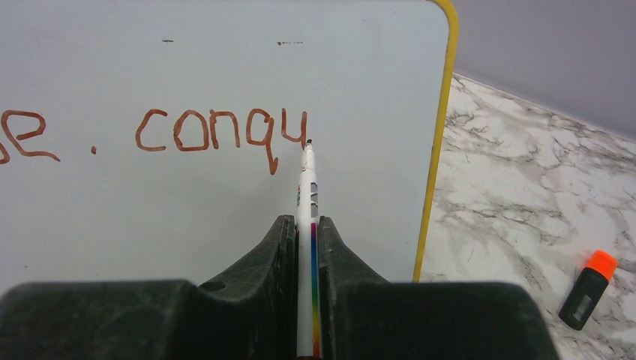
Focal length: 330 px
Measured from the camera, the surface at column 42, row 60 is 17 cm away.
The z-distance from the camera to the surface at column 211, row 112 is 19 cm.
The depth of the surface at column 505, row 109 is 51 cm.
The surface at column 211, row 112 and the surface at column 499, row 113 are 47 cm apart.
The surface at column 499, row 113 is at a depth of 50 cm.
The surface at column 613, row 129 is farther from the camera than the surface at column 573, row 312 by 16 cm.
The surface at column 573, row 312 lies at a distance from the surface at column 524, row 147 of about 23 cm.
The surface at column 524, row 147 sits 47 cm from the camera.
